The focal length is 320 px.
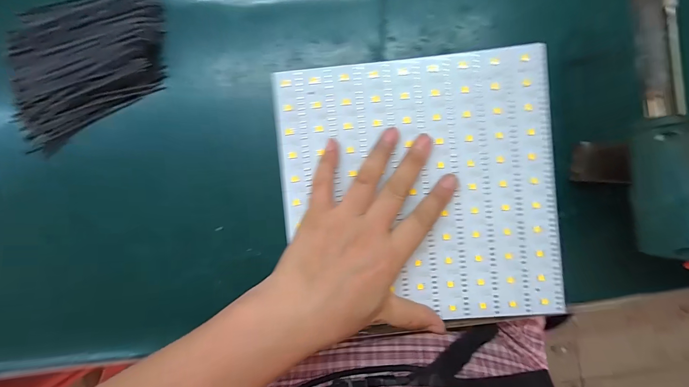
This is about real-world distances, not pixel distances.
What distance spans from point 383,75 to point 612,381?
145.2 cm

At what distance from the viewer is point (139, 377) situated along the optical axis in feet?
0.70

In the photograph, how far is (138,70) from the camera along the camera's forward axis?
25.2cm

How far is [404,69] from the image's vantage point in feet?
0.84

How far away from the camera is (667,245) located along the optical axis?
7.57 inches

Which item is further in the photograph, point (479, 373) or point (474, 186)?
point (479, 373)

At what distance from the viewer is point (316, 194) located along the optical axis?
24.1 cm

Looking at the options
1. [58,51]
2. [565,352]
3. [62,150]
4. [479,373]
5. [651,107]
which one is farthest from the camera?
[565,352]

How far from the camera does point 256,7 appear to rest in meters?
0.26

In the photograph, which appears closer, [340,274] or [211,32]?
[340,274]

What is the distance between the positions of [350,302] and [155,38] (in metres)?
0.25

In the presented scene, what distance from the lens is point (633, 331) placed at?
105.0 centimetres

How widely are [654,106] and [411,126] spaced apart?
0.489ft

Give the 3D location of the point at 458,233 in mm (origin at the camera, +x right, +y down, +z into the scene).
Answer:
(92, 33, 258)

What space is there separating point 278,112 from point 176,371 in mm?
198

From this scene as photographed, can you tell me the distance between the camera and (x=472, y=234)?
0.843 feet

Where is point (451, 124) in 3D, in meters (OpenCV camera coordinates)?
(0.086, -0.056, 0.256)

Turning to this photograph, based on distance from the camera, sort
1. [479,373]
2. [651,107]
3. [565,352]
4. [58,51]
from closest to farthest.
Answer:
[651,107] < [58,51] < [479,373] < [565,352]

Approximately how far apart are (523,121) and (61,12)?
0.37 m

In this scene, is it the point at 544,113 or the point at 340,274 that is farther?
the point at 544,113

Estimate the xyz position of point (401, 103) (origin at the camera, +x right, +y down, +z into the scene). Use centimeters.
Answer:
(4.6, -7.3, 25.7)

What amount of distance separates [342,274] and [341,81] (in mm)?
151

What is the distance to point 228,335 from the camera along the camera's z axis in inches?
8.37
